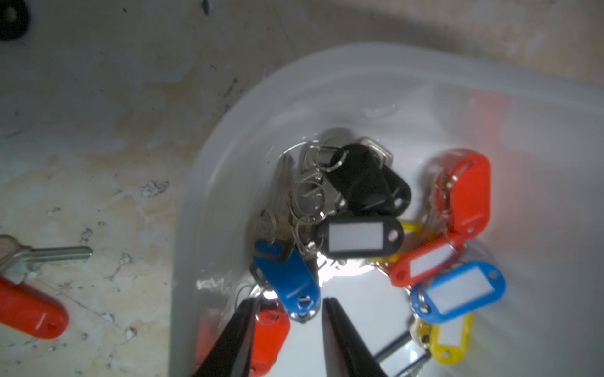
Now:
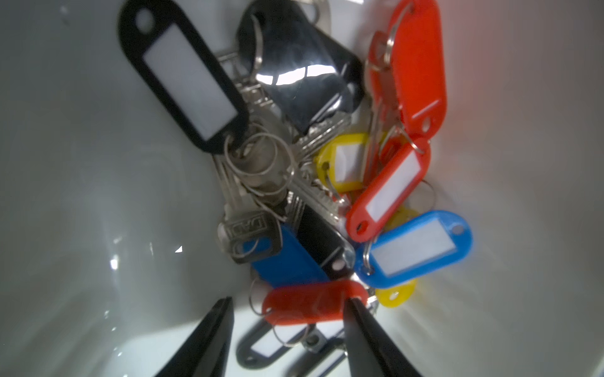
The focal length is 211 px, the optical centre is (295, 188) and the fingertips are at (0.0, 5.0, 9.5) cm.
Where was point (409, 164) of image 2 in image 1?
[446, 249]
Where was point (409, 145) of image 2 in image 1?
[447, 237]
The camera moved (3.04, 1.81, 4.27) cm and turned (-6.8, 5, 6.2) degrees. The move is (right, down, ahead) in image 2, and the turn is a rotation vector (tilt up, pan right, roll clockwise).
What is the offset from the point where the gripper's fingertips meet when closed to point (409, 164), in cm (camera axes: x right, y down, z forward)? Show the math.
Same point in image 1: (446, 249)
Lens distortion: small, but non-square pixels can throw off triangulation
Estimated depth ≈ 8.4 cm
Right of the camera = (x - centre x) × depth / focal length = (409 - 295) × 8.4 / 211 = 4.5 cm
Down from the camera = (y - centre y) × depth / focal length = (164 - 188) × 8.4 / 211 = -1.0 cm
From the fingertips = (right, down, depth) - fingertips = (4.5, -1.0, 8.4) - (0.0, 5.0, 9.5) = (4.5, -6.0, -1.1) cm
Would closing now pinch that exact spot? no
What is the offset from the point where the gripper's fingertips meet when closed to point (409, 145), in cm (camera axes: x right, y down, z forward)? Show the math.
Same point in image 1: (447, 237)
Lens distortion: small, but non-square pixels can throw off triangulation
Estimated depth ≈ 8.2 cm
Right of the camera = (x - centre x) × depth / focal length = (409 - 295) × 8.2 / 211 = 4.4 cm
Down from the camera = (y - centre y) × depth / focal length = (145 - 188) × 8.2 / 211 = -1.7 cm
From the fingertips = (right, down, depth) - fingertips = (4.4, -1.7, 8.2) - (0.0, 5.0, 9.5) = (4.4, -6.7, -1.3) cm
Would closing now pinch that exact spot? no
